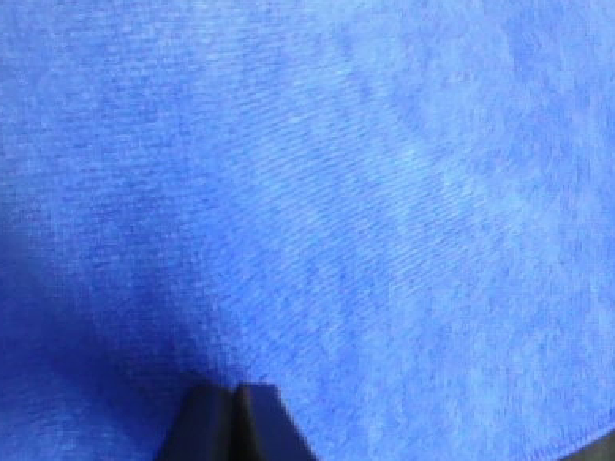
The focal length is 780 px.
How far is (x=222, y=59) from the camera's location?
14.4 centimetres

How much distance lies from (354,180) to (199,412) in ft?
0.266

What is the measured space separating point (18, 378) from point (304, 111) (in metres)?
0.076

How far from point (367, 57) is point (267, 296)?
0.057 metres

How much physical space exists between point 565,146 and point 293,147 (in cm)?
10.2

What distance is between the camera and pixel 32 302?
123mm

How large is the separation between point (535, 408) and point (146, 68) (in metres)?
0.157

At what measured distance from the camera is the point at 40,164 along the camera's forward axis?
12.1 centimetres

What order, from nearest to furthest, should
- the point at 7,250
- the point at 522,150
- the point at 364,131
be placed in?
1. the point at 7,250
2. the point at 364,131
3. the point at 522,150

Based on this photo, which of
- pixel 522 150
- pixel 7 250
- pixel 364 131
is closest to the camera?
pixel 7 250

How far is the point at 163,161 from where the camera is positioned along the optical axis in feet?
0.447

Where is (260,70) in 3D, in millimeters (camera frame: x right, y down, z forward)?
(-9, -31, 151)

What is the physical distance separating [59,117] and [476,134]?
0.371 feet

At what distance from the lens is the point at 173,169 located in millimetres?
138

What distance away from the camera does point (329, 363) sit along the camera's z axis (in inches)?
6.75

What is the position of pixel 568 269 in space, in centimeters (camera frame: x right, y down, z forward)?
(7.5, 1.1, 23.6)

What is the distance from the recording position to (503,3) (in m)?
0.202

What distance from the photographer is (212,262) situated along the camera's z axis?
144 millimetres

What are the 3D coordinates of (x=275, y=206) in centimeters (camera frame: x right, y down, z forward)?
(-0.6, -0.5, 15.6)

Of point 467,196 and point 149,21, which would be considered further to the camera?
point 467,196

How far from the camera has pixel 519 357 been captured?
0.225 metres

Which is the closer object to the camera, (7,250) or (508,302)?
(7,250)

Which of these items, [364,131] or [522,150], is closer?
[364,131]
